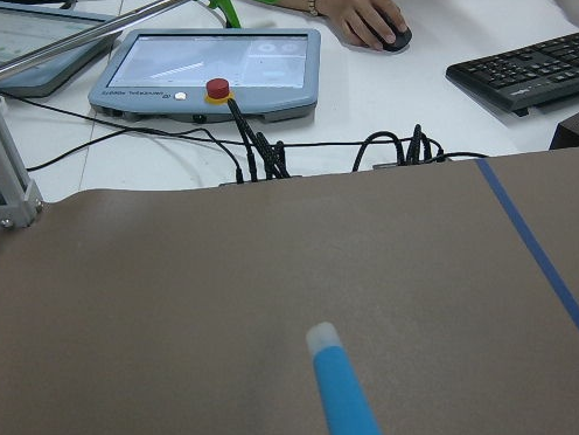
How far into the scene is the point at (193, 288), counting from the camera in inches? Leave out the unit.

14.9

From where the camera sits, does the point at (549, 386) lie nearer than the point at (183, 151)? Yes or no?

Yes.

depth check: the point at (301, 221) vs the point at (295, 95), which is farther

point at (295, 95)

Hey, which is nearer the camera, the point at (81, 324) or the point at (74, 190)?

point at (81, 324)

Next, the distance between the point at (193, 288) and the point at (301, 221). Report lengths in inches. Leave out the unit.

3.9

